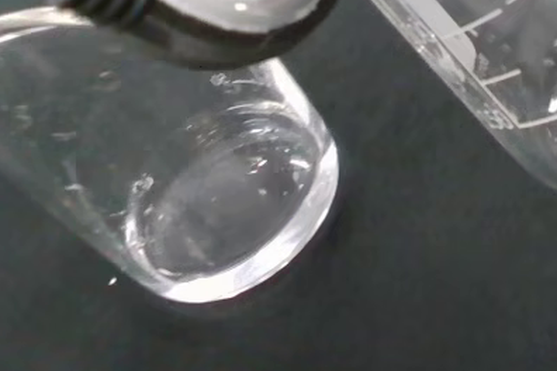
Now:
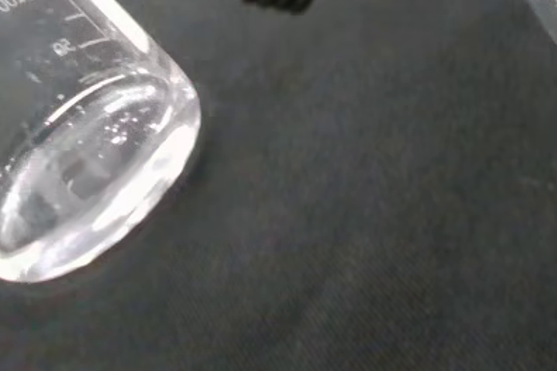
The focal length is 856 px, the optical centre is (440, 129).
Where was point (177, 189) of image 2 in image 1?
[318, 244]
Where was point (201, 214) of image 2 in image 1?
[342, 279]
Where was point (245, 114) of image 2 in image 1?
[380, 182]
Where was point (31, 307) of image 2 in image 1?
[184, 325]
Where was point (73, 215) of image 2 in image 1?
[226, 251]
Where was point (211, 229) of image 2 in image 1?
[352, 298]
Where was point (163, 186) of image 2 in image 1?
[305, 238]
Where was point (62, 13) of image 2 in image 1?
hidden
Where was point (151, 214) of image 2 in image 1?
[293, 263]
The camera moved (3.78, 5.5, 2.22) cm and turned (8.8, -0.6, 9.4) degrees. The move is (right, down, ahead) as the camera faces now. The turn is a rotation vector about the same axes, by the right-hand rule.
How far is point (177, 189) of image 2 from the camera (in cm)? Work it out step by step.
Match in image 1: (318, 244)
Lens distortion: small
With the camera's turn undone = (318, 244) rotated by (-8.8, 0.6, -9.4) degrees = (355, 400)
Shift in y = 400 - 189 = 211 px
Pixels from centre = 400 - 129 = 271 px
Depth = (focal length * move down - pixels from centre * move ahead) / shift = (856 * 5.5 - 271 * 2.22) / 211 = (4708 - 601.62) / 211 = 4106.38 / 211 = 19.5 cm
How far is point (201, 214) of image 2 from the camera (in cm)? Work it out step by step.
Match in image 1: (342, 279)
Lens distortion: small
With the camera's turn undone = (342, 279) rotated by (-8.8, 0.6, -9.4) degrees = (385, 433)
Shift in y = 433 - 214 = 219 px
Pixels from centre = 433 - 129 = 304 px
Depth = (focal length * move down - pixels from centre * move ahead) / shift = (856 * 5.5 - 304 * 2.22) / 219 = (4708 - 674.88) / 219 = 4033.12 / 219 = 18.4 cm
